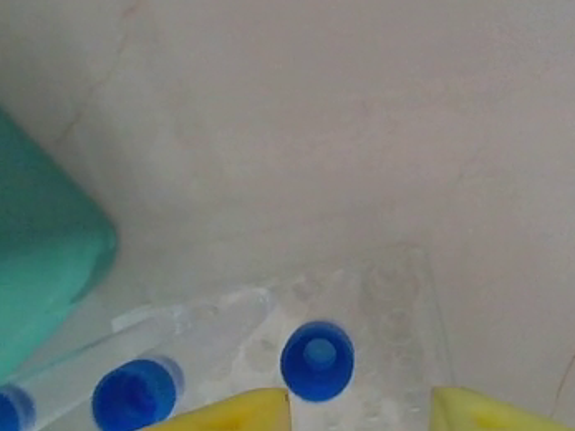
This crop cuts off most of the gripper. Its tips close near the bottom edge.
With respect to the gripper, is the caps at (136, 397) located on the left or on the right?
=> left
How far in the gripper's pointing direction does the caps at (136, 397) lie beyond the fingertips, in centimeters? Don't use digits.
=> three centimetres
